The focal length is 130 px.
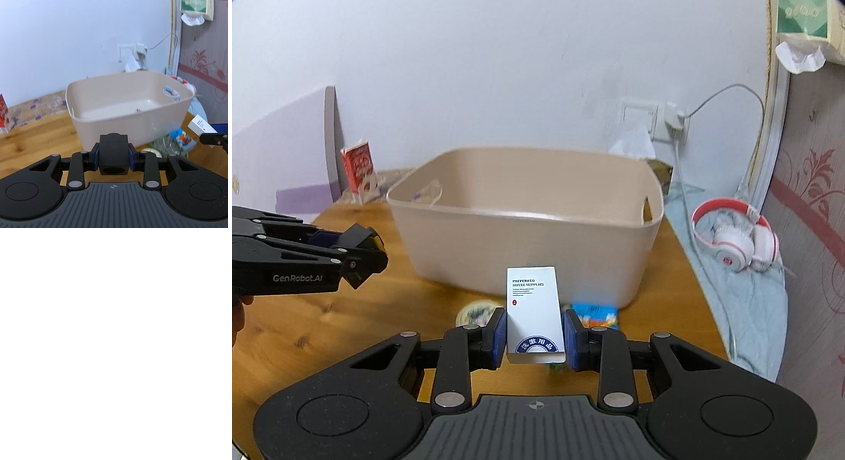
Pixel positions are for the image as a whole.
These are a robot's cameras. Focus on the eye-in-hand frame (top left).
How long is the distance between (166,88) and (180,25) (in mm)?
594

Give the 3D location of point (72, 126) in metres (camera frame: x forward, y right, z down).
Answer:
(0.382, -0.126, 0.038)

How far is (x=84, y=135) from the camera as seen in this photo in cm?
23.1

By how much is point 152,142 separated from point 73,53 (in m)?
0.504

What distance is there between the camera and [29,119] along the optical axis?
0.414 m

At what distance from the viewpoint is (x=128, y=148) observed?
0.129 metres

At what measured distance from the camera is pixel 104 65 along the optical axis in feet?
2.098

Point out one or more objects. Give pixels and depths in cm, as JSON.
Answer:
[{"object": "beige plastic bin", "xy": [114, 126], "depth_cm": 22.6}, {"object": "green packet", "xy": [165, 146], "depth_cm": 27.5}, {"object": "black cube-shaped block", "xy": [114, 150], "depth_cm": 12.8}]

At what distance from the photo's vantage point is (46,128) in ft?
1.230

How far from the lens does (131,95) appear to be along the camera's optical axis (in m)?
0.450

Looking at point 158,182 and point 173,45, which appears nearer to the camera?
point 158,182

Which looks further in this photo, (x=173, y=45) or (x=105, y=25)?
(x=173, y=45)

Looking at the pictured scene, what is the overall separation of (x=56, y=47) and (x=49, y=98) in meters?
0.235

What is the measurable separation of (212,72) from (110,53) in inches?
23.24

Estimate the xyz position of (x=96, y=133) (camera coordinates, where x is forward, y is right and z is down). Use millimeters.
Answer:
(227, -32, 34)

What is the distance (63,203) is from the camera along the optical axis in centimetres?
4.5

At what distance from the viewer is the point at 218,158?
0.252m

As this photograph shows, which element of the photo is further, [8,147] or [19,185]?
[8,147]
